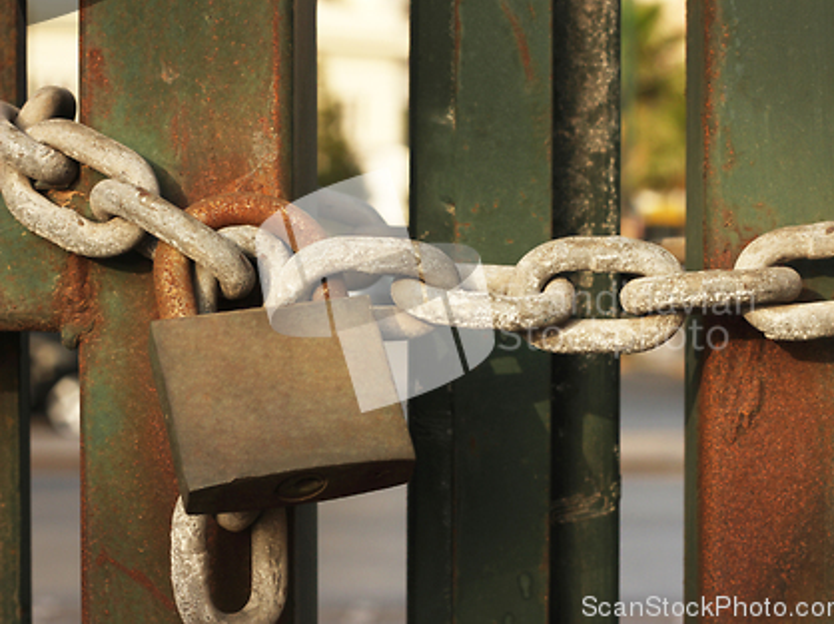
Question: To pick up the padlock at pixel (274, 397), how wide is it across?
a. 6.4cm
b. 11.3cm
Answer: a.

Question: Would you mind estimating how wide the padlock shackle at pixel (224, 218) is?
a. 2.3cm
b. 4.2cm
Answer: b.

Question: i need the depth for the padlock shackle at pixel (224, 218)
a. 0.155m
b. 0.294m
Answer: b.

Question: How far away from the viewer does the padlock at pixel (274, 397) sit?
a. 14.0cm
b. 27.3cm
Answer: b.

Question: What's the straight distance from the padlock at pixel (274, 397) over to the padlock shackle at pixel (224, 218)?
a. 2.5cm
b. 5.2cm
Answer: b.

